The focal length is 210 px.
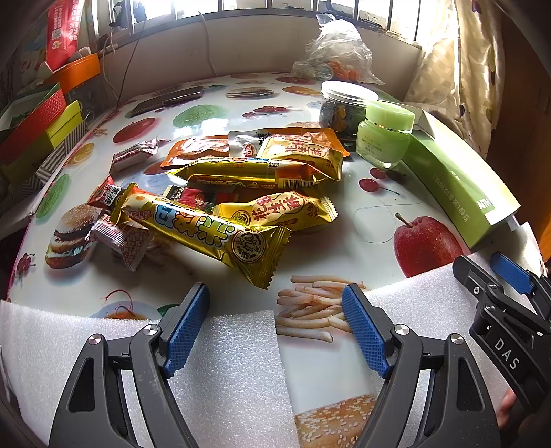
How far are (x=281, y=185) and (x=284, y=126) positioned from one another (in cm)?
13.3

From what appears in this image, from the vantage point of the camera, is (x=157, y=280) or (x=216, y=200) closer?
(x=157, y=280)

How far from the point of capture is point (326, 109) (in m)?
0.218

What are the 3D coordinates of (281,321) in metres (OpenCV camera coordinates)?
(0.004, 0.050, 0.112)

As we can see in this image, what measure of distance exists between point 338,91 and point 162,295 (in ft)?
0.818

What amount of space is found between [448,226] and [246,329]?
197mm

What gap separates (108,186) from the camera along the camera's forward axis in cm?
14.5

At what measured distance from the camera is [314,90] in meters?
0.362

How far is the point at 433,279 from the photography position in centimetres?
11.6

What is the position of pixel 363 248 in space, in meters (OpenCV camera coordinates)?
(0.063, 0.012, 0.140)

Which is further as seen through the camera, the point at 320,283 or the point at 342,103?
the point at 342,103

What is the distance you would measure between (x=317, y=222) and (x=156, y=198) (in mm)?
110

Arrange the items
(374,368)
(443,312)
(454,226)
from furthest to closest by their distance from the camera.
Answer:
1. (454,226)
2. (443,312)
3. (374,368)

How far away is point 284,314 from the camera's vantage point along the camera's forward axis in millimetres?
114

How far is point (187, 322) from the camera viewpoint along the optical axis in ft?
0.271

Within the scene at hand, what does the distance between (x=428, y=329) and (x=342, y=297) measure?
0.065 metres

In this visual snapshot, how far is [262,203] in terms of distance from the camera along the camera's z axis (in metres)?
0.137

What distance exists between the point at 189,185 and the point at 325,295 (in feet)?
0.432

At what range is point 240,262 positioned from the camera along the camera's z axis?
11.0 centimetres

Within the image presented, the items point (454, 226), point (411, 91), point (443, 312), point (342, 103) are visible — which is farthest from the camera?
point (411, 91)

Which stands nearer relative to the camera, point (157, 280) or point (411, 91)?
point (157, 280)

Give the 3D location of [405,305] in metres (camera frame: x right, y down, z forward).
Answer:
(0.082, 0.046, 0.108)

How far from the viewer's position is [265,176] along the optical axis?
0.512 ft
